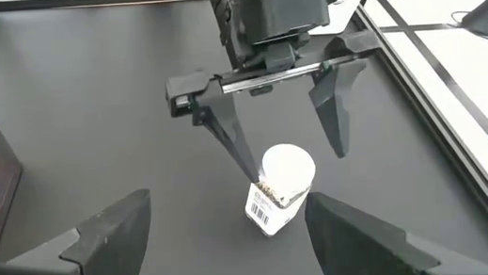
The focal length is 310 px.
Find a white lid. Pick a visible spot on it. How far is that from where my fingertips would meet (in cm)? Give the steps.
Where the fingertips would meet: at (232, 202), depth ≈ 10.9 cm
White lid: at (288, 163), depth ≈ 26.2 cm
Forward = object depth - fingertip depth = 26.2 - 10.9 = 15.3 cm
Right of the fingertips ≈ 6.3 cm
Down from the fingertips ≈ -0.7 cm
Total distance = √(forward² + right² + down²) = √(15.3² + 6.3² + (-0.7)²) = 16.6 cm
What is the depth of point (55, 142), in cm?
41.2
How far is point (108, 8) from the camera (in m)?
0.61
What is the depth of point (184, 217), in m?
0.35
